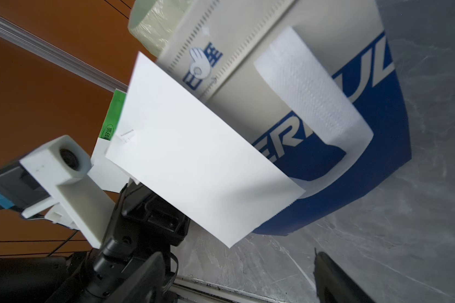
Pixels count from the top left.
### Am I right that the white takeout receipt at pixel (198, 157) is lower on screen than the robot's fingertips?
No.

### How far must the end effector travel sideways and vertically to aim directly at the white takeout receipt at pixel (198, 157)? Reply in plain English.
You'd go 3.1 cm left and 2.8 cm up.

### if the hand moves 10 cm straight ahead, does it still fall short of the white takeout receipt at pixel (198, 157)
No

